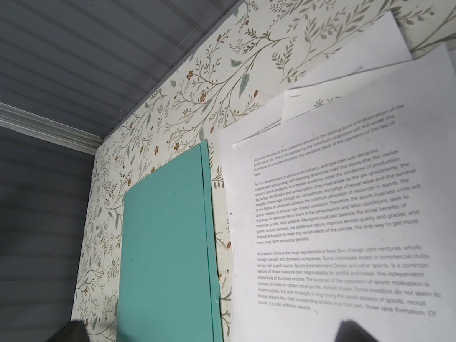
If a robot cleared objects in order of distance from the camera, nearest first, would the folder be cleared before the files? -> No
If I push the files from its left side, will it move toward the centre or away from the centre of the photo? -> Away from the centre
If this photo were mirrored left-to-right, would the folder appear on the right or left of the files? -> Right
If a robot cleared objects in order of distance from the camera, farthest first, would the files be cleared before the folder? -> No
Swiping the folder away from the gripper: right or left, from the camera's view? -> Left
